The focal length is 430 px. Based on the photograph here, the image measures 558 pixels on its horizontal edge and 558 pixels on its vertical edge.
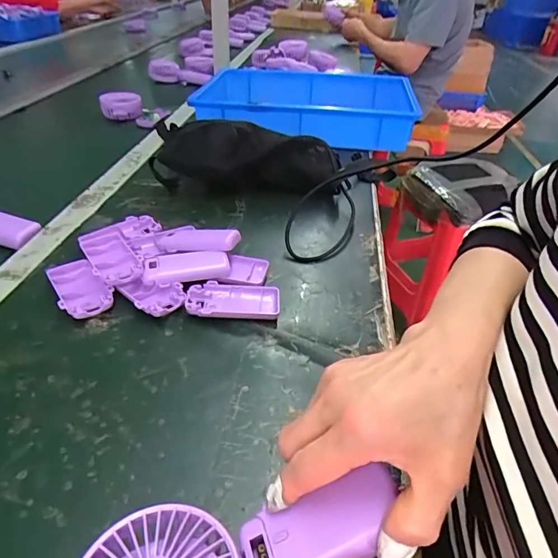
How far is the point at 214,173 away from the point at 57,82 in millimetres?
1194

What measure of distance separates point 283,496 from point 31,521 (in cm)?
17.2

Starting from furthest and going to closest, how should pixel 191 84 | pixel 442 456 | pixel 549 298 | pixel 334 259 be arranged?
pixel 191 84 > pixel 334 259 > pixel 549 298 > pixel 442 456

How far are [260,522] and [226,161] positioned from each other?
492 mm

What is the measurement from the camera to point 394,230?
1.451 meters

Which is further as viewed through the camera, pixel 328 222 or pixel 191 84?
pixel 191 84

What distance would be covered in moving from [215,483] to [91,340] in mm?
191

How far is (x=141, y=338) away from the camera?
1.344ft

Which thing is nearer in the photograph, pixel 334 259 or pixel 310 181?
pixel 334 259

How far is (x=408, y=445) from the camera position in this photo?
204 mm

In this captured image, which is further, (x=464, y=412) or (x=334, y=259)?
(x=334, y=259)

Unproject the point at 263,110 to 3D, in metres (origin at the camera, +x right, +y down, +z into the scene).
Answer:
(-0.029, -0.316, 0.809)

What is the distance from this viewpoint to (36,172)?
1.261 meters

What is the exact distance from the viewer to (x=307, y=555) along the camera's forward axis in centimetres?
22.1

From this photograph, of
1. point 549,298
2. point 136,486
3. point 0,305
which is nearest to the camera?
point 549,298

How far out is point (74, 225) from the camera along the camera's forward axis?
58.1cm

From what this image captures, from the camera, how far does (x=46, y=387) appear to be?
362 mm

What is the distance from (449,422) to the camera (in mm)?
207

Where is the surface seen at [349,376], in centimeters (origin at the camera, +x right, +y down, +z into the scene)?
(3.8, 5.3, 23.2)

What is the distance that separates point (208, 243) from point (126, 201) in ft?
0.748

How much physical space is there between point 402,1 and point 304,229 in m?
1.545

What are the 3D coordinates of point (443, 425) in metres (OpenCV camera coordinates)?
(0.079, 0.070, 0.207)

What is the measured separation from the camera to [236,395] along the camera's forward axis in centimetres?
36.0
